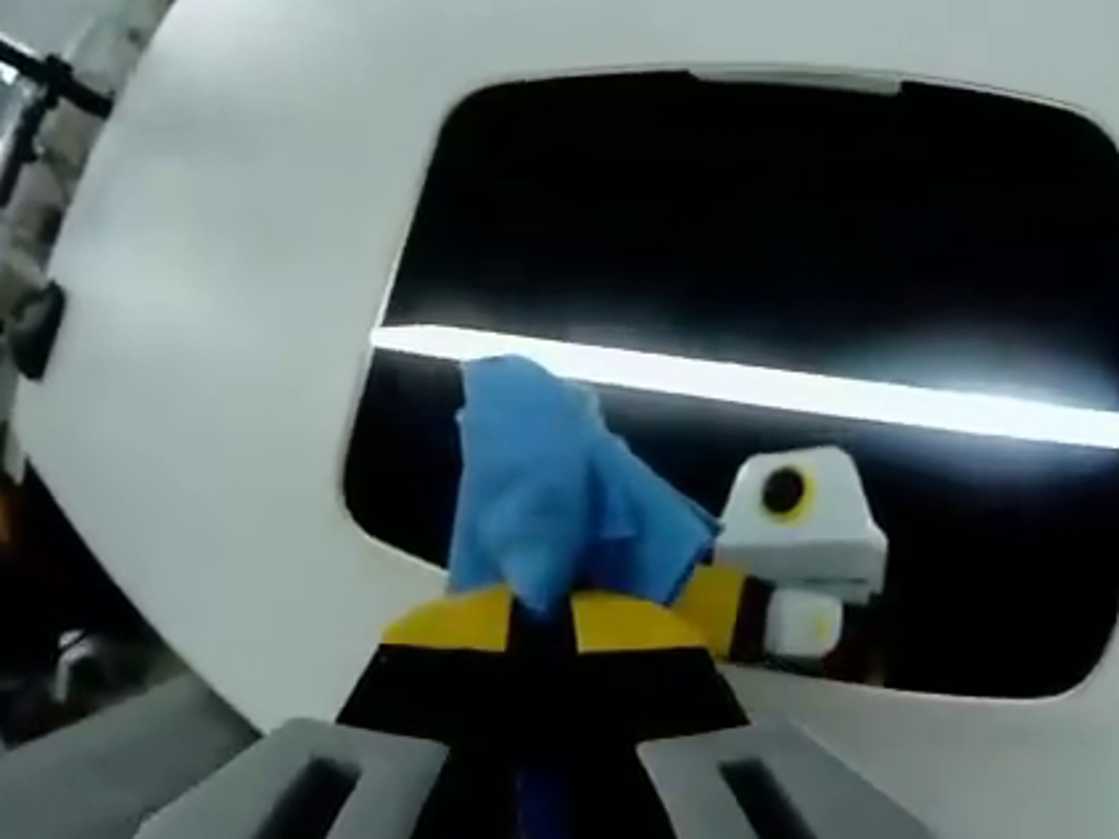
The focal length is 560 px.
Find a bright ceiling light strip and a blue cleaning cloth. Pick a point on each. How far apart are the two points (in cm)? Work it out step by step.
Bright ceiling light strip: pixel (655, 373), depth ~ 13.4 cm
Blue cleaning cloth: pixel (563, 513), depth ~ 10.3 cm
Offset across the image ~ 3.6 cm
Depth offset = 13.4 - 10.3 = 3.1 cm
Straight-line distance = sqrt(offset across the image**2 + depth offset**2) = sqrt(3.6**2 + 3.1**2) = 4.8 cm
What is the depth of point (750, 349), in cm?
12.4
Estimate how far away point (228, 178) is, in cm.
27.2
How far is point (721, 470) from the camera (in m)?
0.119
